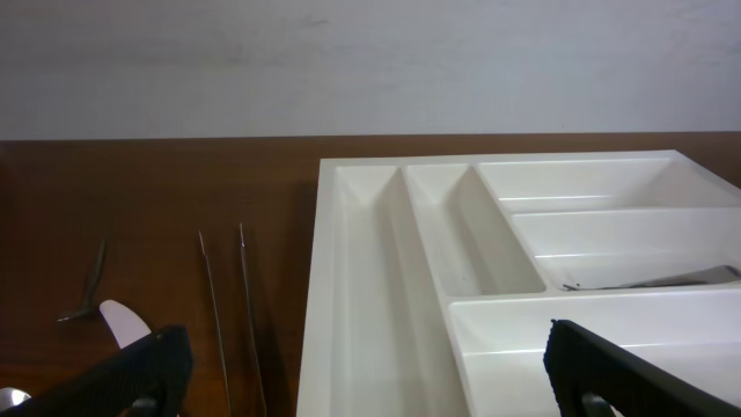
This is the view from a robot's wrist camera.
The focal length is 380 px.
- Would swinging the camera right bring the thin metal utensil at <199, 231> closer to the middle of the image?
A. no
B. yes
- A
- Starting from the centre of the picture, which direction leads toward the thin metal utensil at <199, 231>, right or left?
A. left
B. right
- A
